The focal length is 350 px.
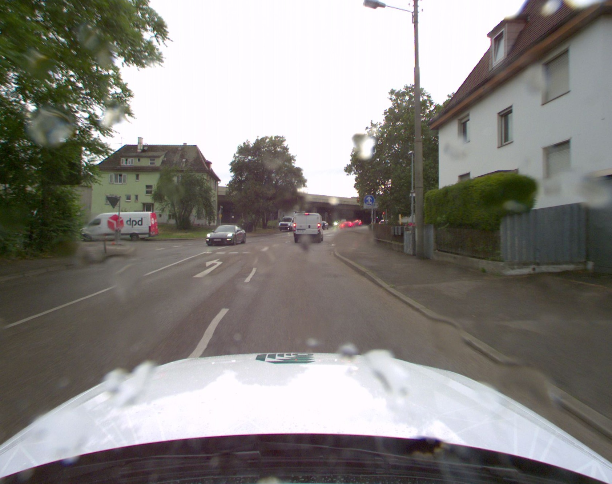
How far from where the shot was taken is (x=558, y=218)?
9062mm

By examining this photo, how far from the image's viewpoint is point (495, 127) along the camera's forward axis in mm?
15002

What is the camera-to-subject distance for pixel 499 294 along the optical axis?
7201 mm

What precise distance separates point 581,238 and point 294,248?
46.8 feet

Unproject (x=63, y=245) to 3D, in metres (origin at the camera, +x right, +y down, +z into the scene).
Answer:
(-9.96, 0.13, 13.72)

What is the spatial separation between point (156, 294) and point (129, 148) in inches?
1973

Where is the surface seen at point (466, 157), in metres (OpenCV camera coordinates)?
(7.62, -4.03, 17.38)

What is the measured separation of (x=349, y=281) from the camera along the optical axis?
9473mm

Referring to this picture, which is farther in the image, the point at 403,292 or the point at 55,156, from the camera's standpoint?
the point at 55,156

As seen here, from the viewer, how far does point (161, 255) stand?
17.4m

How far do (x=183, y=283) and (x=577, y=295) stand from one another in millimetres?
8555

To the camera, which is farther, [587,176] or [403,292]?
[587,176]

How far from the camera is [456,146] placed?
18316mm

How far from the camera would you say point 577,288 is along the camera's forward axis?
24.0ft

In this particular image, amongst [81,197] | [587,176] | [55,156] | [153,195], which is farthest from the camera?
[153,195]

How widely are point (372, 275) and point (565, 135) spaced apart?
7.73m

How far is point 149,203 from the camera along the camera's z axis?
46626mm

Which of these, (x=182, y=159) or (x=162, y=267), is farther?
(x=182, y=159)

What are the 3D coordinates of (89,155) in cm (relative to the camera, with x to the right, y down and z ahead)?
(-790, -309, 1209)

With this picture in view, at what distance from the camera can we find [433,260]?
491 inches

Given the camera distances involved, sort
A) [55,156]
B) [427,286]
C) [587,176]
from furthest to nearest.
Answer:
[55,156], [587,176], [427,286]

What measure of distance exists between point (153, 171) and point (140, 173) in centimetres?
201

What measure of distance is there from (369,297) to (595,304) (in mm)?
3714
